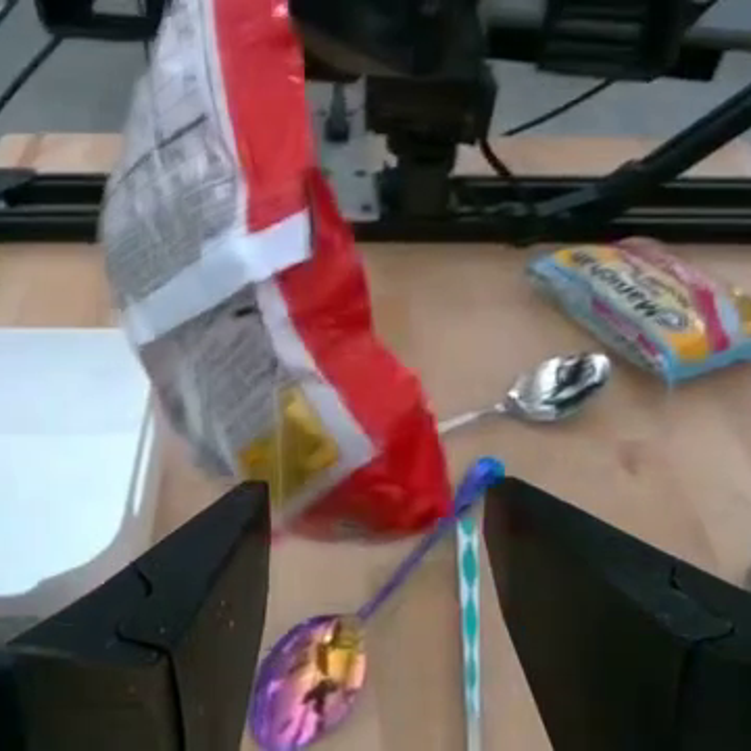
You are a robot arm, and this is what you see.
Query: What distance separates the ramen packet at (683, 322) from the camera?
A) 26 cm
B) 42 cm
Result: B
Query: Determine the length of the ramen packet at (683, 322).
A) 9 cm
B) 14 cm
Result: B
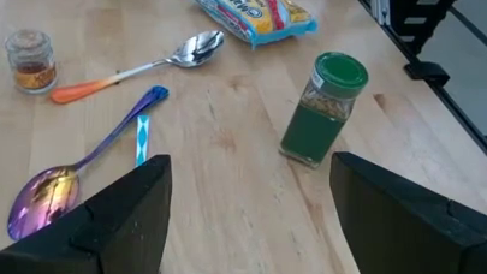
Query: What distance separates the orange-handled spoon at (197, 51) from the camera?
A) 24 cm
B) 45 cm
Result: B
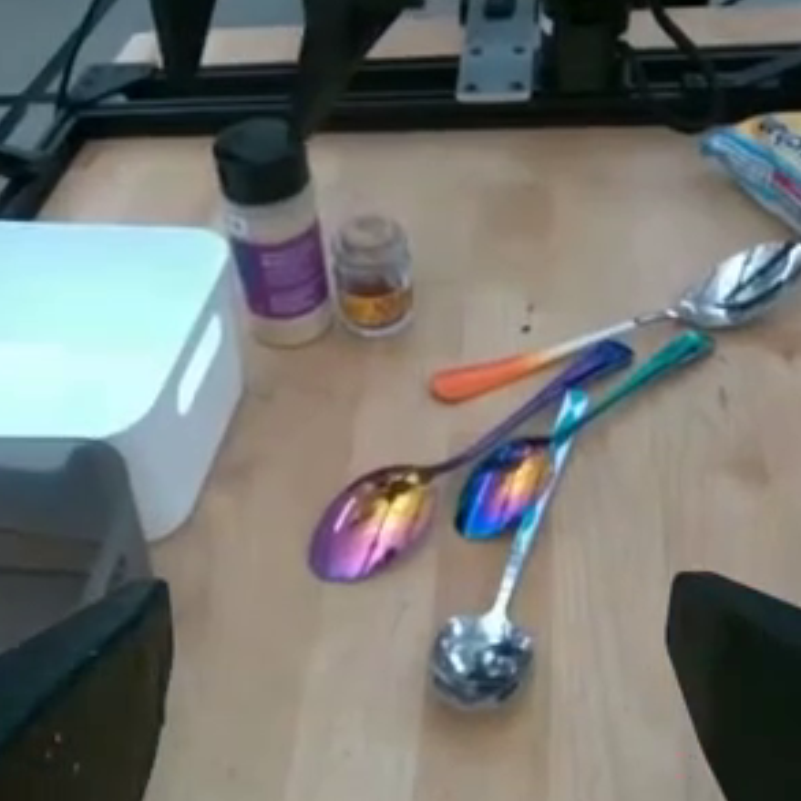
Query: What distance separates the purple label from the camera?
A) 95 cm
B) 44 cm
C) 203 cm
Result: B
